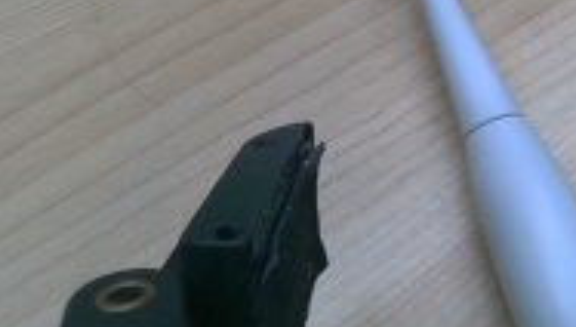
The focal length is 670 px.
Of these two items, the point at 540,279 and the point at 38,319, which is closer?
the point at 540,279

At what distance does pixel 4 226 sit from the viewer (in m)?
0.182

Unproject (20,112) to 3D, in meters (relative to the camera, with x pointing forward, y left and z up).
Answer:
(0.193, 0.070, 0.014)

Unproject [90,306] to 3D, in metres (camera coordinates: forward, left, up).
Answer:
(0.071, 0.019, -0.014)

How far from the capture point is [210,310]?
0.075m

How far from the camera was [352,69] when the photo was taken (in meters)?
0.183

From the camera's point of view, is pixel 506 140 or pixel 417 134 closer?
pixel 506 140

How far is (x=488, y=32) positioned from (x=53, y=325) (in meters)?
0.133

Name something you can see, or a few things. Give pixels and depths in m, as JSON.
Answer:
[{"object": "white electric toothbrush", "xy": [537, 260], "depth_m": 0.138}]

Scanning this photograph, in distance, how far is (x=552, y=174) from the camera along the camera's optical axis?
145 millimetres

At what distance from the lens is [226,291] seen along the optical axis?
7.4cm

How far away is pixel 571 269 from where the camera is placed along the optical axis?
13.5cm

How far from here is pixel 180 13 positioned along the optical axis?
0.647 ft

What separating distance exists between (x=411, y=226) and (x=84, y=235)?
3.19 inches

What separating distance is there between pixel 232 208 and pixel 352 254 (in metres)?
0.088

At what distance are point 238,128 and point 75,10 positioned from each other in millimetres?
62

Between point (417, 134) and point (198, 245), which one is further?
point (417, 134)

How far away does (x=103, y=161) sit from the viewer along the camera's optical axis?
0.184m
